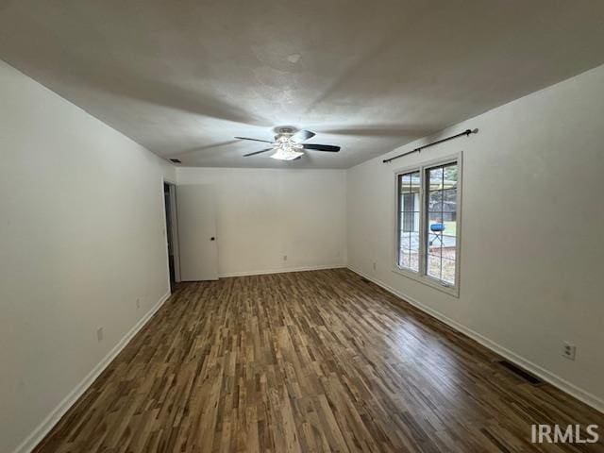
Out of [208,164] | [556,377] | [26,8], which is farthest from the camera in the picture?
[208,164]

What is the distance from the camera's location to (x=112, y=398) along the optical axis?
1.87 metres

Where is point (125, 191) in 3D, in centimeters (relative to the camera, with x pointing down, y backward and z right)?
(-41, -278, -205)

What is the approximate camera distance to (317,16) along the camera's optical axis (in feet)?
3.76

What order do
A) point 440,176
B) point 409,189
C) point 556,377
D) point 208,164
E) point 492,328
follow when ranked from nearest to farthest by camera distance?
1. point 556,377
2. point 492,328
3. point 440,176
4. point 409,189
5. point 208,164

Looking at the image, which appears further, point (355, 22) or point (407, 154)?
point (407, 154)

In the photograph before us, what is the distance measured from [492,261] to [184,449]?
2.97 metres

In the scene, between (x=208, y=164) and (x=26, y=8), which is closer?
(x=26, y=8)

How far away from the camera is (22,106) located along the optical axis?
153 centimetres

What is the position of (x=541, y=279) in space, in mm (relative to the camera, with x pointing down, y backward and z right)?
(449, -2018, 2014)

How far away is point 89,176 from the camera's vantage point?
84.7 inches

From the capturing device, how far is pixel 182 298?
4004 millimetres

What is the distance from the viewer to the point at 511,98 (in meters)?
2.09

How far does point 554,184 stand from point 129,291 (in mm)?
4257

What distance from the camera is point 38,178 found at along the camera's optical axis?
1.62m

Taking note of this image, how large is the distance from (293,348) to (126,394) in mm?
1440

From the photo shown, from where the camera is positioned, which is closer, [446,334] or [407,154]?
[446,334]

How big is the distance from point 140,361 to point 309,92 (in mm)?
2904

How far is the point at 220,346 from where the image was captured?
8.43 ft

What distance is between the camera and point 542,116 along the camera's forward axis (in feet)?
6.40

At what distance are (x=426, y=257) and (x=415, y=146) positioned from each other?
1.56m

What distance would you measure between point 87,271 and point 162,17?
2.06 metres

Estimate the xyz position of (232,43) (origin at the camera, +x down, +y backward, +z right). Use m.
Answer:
(-1.01, -1.32, -0.38)
